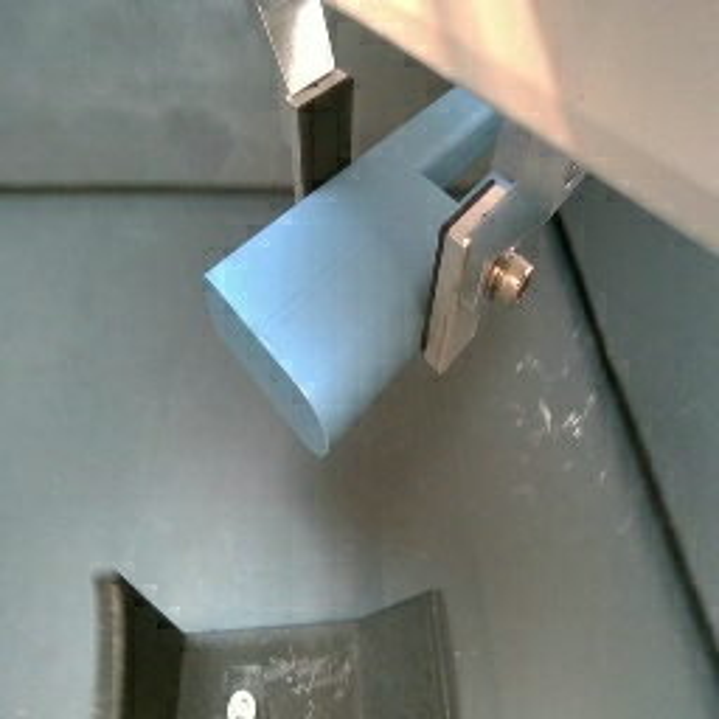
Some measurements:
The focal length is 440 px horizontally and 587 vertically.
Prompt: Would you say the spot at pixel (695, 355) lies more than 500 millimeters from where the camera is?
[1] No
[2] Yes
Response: 1

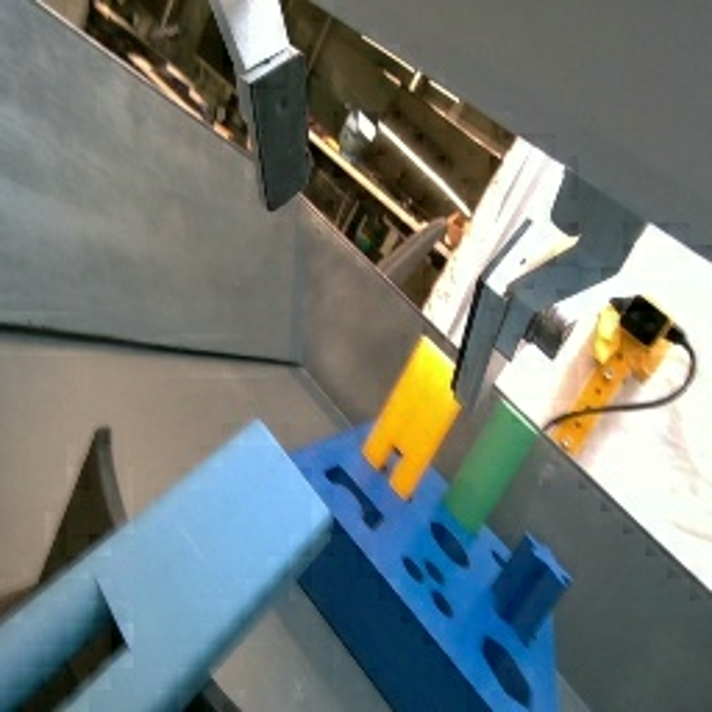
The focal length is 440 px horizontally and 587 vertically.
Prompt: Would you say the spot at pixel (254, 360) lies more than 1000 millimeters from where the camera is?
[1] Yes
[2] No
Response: 2

